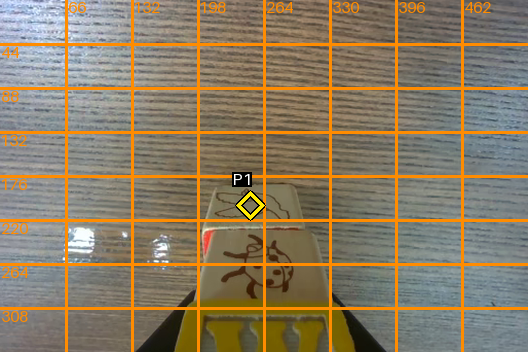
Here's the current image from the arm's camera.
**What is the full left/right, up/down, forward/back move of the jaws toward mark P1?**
0.004 m left, 0.021 m up and 0.022 m forward.

